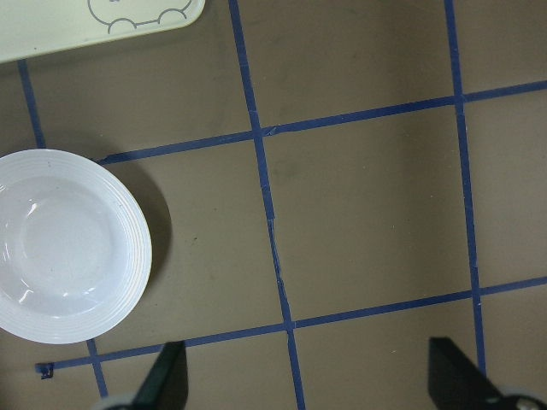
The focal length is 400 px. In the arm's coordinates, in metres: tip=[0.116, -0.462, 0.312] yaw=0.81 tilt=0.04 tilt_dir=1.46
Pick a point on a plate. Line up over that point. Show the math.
Plate: pixel (77, 248)
Where the gripper would land: (278, 229)
Error right in the picture ≈ -0.239 m
Error up in the picture ≈ -0.015 m
Picture right, in the arm's axes = (cos(yaw), sin(yaw)) = (cos(0.81), sin(0.81)) = (0.689, 0.724)
Picture up, in the arm's axes = (-sin(yaw), cos(yaw)) = (-0.724, 0.689)
Move = error right × picture right + error up × picture up = -0.239 × (0.689, 0.724) + (-0.015) × (-0.724, 0.689) = (-0.154, -0.183) m
Goal = tip + move = (0.116, -0.462) + (-0.154, -0.183) = (-0.038, -0.645) m
Length of the move = √((-0.154)² + (-0.183)²) = 0.239 m
Lined up before moving (within 0.02 m)? 0.239 ≥ 0.02, so no
